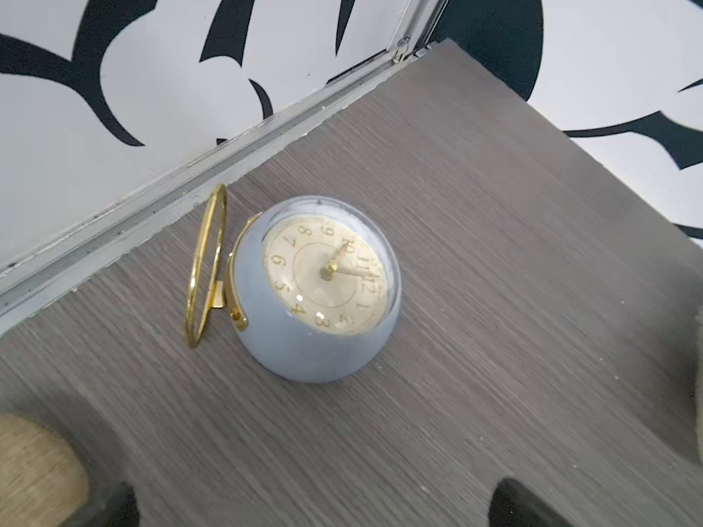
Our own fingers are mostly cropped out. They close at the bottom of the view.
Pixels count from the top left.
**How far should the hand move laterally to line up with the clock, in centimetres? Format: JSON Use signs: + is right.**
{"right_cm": 0.8}

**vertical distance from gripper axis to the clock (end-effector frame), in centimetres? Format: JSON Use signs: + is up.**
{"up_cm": 2.2}

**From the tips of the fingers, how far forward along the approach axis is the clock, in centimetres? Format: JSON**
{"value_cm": 12.5}

